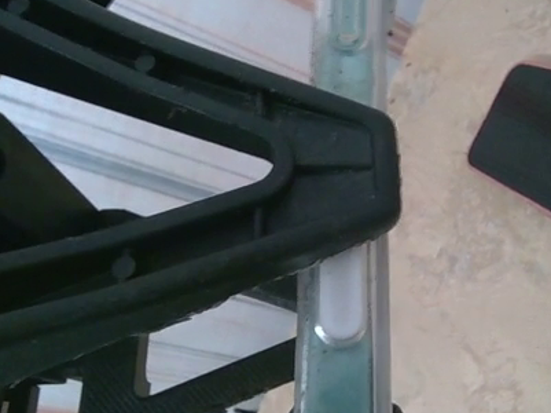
Query: Check whether the distance from the camera to the point at (72, 164) exceeds 130 centimetres.
Result: no
Query: Range to the point at (205, 160)? Roughly is fine. Use a full sentence.
Result: Along the camera's viewing axis, the point at (205, 160) is 57 centimetres out.
Query: Find the depth of the point at (421, 362). Roughly is fine. Use a full sentence.
Result: In camera coordinates, the point at (421, 362) has a depth of 35 centimetres.
Query: How far back from the lens is the point at (410, 21)? Roughly is fine. Use a full sentence.
Result: The distance from the camera to the point at (410, 21) is 57 centimetres.
Query: Estimate how far from the lens the point at (363, 321) is. Roughly is fine. Use a full sentence.
Result: By my estimate, the point at (363, 321) is 7 centimetres from the camera.
Query: Which sits closer to the camera, the point at (418, 397) or the point at (367, 135), in this frame? Use a full sentence.
Result: Between the point at (418, 397) and the point at (367, 135), the lens is nearest to the point at (367, 135).
